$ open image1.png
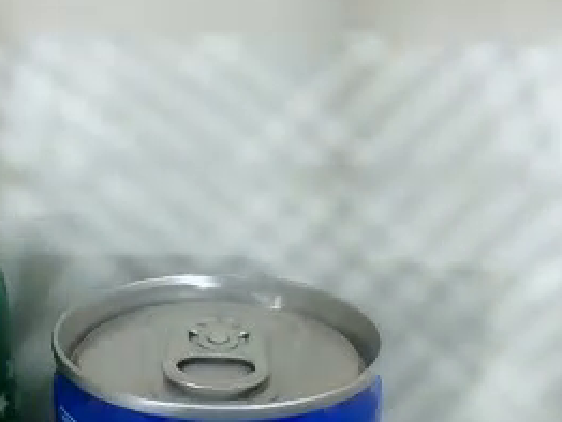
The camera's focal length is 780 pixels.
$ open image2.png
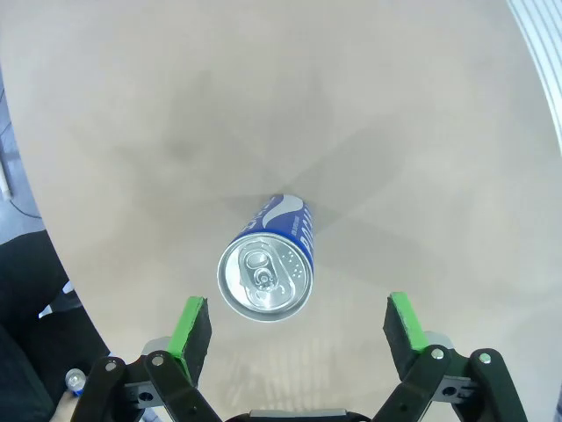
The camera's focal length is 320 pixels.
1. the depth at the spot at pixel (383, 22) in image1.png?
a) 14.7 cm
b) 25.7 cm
a
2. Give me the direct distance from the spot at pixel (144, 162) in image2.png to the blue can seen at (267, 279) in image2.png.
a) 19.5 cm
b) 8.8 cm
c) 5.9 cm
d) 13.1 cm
a
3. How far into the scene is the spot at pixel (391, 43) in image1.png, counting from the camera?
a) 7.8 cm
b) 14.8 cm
b
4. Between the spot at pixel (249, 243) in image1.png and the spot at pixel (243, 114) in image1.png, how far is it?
2.5 cm
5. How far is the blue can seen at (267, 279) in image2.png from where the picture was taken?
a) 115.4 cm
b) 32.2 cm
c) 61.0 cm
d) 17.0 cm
d
